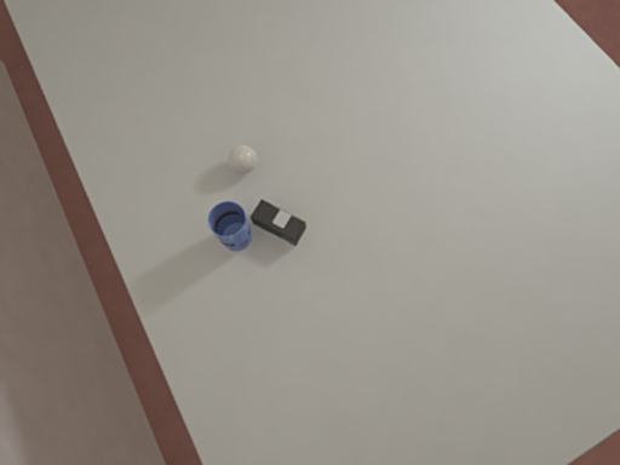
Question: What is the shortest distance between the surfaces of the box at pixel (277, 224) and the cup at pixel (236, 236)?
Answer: 0.6 cm

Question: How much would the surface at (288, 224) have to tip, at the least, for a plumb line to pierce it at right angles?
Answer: 0 degrees

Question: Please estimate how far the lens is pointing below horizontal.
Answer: 71 degrees

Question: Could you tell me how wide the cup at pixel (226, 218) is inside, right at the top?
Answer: 4.8 cm

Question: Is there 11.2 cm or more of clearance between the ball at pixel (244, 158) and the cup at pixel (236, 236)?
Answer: no

